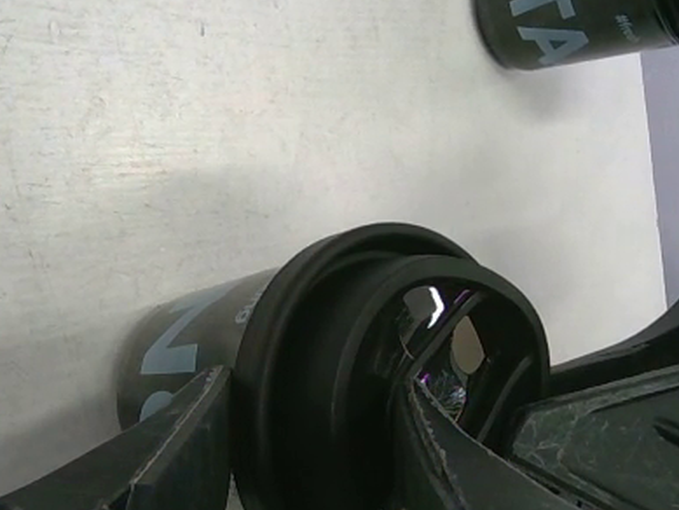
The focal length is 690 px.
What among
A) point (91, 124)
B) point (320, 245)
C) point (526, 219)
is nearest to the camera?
point (320, 245)

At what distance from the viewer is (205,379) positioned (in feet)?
0.439

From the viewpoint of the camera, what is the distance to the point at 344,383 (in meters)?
0.131

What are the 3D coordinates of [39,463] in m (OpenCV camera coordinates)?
(-0.086, 0.060, 0.191)

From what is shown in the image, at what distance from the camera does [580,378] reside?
187mm

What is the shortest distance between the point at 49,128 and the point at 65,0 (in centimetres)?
4.0

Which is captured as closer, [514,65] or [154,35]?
[154,35]

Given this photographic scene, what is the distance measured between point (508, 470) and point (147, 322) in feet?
0.502

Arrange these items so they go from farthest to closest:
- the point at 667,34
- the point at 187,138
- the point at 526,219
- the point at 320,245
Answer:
the point at 526,219 → the point at 667,34 → the point at 187,138 → the point at 320,245

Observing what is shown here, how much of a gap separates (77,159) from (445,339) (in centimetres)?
12.5

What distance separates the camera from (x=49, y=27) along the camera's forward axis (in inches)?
8.13

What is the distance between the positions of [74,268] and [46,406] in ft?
0.135

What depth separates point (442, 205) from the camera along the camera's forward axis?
336 mm

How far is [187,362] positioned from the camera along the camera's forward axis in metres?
0.170

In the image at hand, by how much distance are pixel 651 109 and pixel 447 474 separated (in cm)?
58.4

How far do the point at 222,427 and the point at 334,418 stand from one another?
21 millimetres

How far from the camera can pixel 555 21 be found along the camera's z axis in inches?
13.15

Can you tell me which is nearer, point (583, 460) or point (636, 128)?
point (583, 460)

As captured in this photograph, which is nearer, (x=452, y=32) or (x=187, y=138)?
(x=187, y=138)

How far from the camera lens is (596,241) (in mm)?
454

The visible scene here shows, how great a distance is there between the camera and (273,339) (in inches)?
5.39

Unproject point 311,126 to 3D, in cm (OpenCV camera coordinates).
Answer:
(-1.1, -5.1, 27.9)

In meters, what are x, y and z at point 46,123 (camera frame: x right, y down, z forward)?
(-0.086, -0.038, 0.203)
